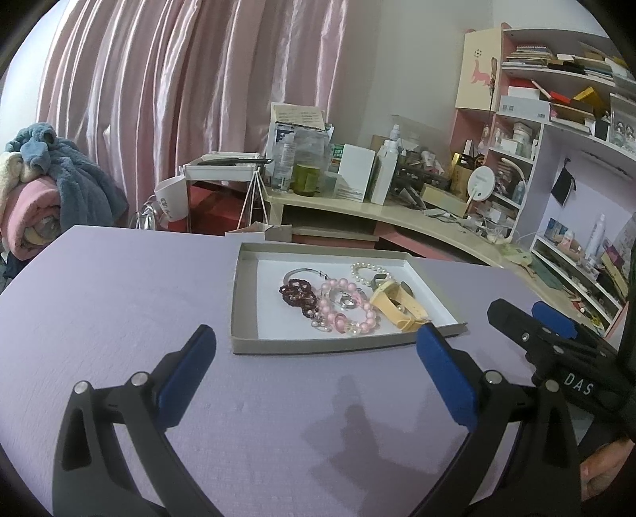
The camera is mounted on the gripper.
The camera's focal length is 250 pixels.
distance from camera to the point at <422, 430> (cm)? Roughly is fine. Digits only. 17
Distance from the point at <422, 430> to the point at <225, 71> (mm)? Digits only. 1121
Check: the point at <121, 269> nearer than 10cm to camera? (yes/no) no
